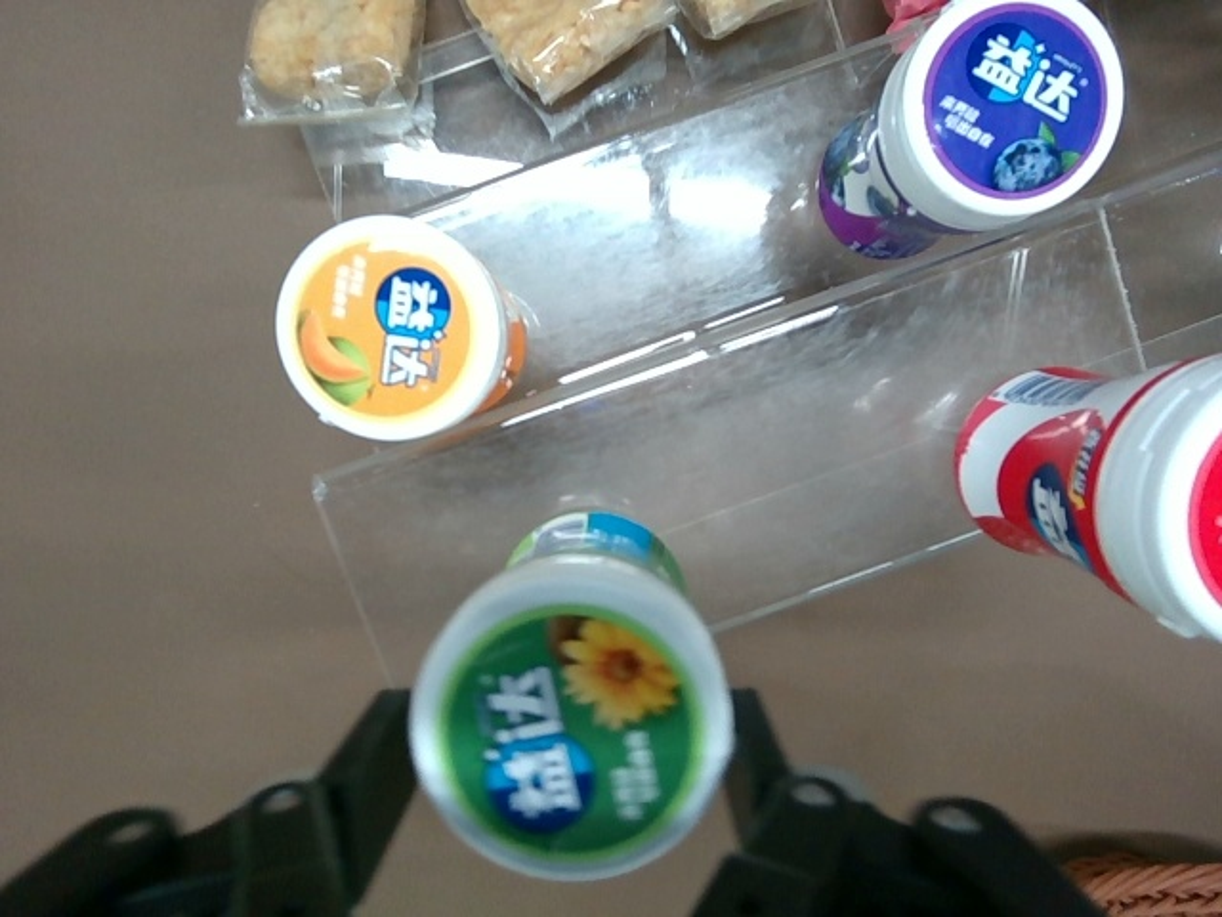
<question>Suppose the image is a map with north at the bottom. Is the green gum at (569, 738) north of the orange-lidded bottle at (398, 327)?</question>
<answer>yes</answer>
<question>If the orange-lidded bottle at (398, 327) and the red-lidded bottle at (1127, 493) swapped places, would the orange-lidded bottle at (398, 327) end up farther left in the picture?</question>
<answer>no</answer>
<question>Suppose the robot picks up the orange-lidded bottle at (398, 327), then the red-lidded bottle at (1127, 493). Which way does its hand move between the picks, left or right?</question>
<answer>right</answer>
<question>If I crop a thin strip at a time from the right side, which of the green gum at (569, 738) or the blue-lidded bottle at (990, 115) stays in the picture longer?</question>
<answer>the green gum</answer>
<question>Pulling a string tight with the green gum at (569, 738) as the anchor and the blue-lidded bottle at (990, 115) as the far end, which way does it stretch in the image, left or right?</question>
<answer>right</answer>
